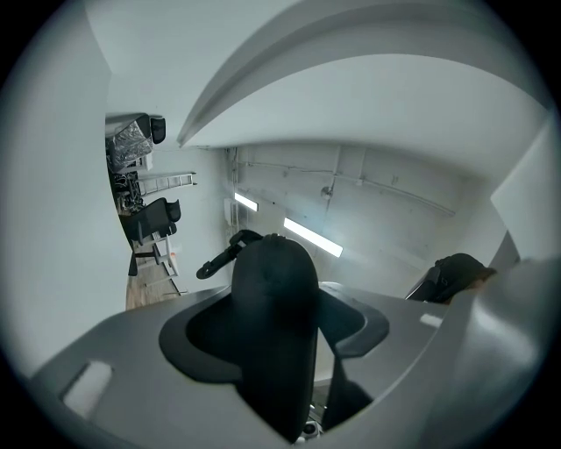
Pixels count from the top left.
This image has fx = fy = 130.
Input: Which is the more distant of pixel (195, 124) and pixel (190, 261)? Answer in a sentence.
Output: In terms of distance to the camera, between pixel (195, 124) and pixel (190, 261) the larger belongs to pixel (190, 261).
Input: Compute the depth of pixel (373, 189) in camera coordinates. No need to be exact. Tell me briefly.
Output: The camera is separated from pixel (373, 189) by 1.6 metres.
Input: Pixel (198, 266) — depth? No need to be exact. Tell me briefly.
Output: The camera sees pixel (198, 266) at a depth of 4.6 metres.
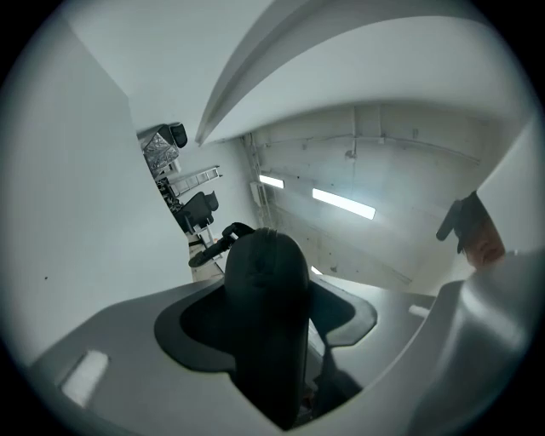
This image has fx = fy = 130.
Input: Which is the more distant of pixel (368, 213) and pixel (368, 259)? Answer in a sentence.
Output: In terms of distance to the camera, between pixel (368, 213) and pixel (368, 259) the larger belongs to pixel (368, 259).
Input: Compute the depth of pixel (232, 155) in camera coordinates. No need to be exact. Tell me briefly.
Output: The camera is separated from pixel (232, 155) by 4.1 metres.
Input: Pixel (387, 228) — depth? No need to be exact. Tell me briefly.
Output: The camera sees pixel (387, 228) at a depth of 1.8 metres.
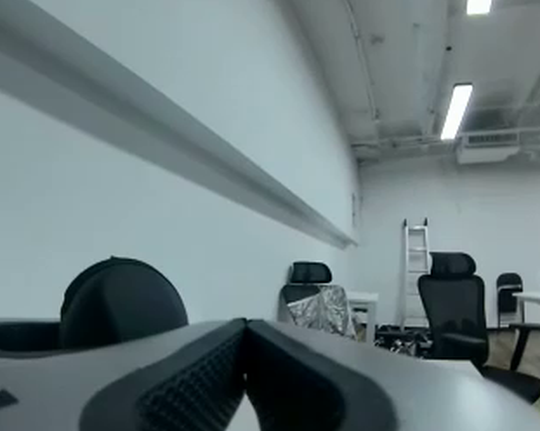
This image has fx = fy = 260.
Input: Which is the more distant of pixel (127, 153) and pixel (297, 77)? Answer in a sentence.
Output: In terms of distance to the camera, between pixel (127, 153) and pixel (297, 77) the larger belongs to pixel (297, 77).
Input: Compute the depth of pixel (283, 82) in camera coordinates. No need to be exact. Tell me briefly.
Output: The camera is separated from pixel (283, 82) by 1.5 metres.
Input: Pixel (174, 0) — depth? No need to be exact. Tell me briefly.
Output: The camera sees pixel (174, 0) at a depth of 0.7 metres.
